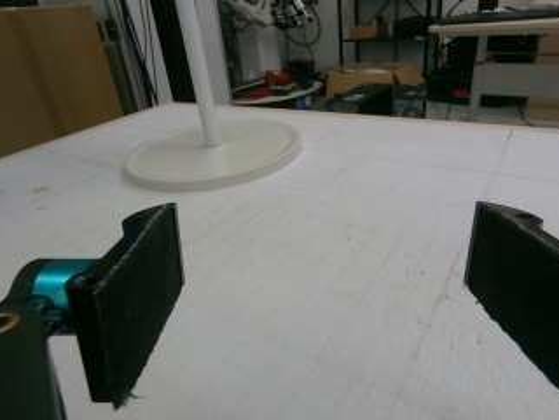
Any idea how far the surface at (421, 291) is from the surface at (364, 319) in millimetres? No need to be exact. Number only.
40
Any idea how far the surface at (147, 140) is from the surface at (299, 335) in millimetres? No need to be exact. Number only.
381
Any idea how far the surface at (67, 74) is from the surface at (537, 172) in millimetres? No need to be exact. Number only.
2032
